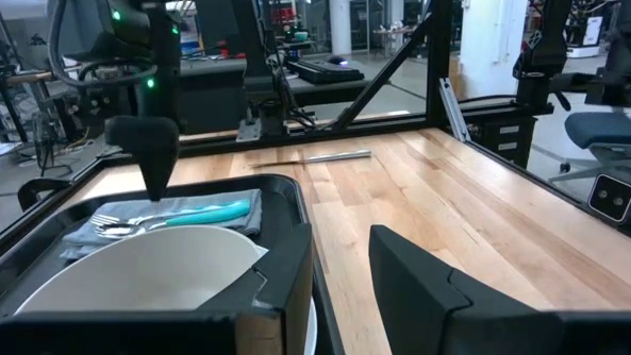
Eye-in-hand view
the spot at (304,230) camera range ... 3.9 inches
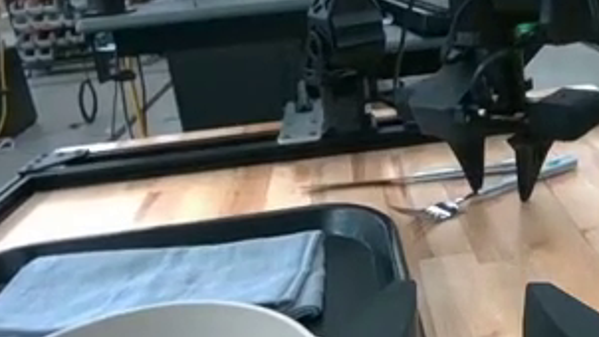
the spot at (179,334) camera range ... 14.1 inches
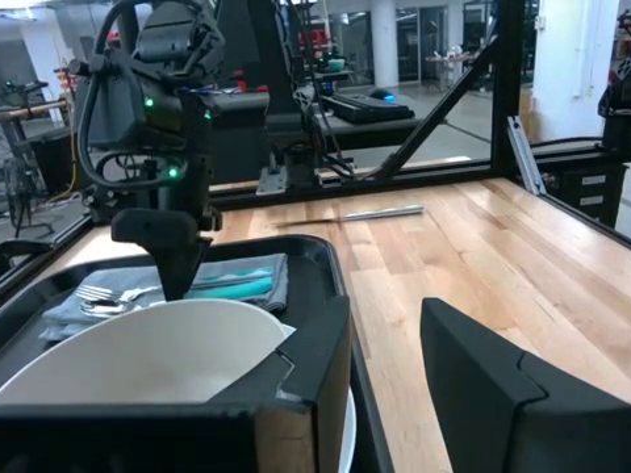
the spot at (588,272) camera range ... 17.2 inches
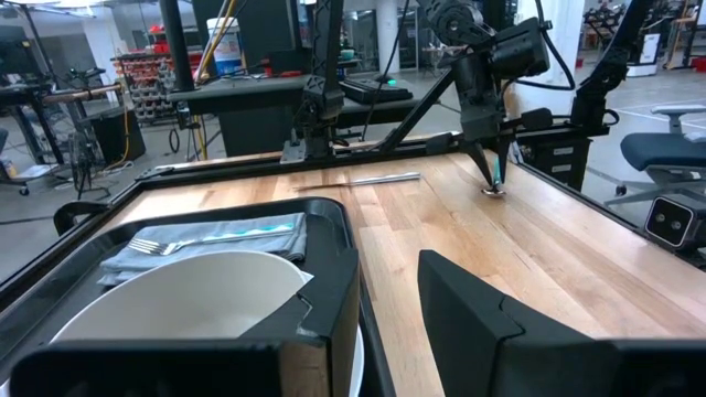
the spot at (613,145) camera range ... 105.0 inches
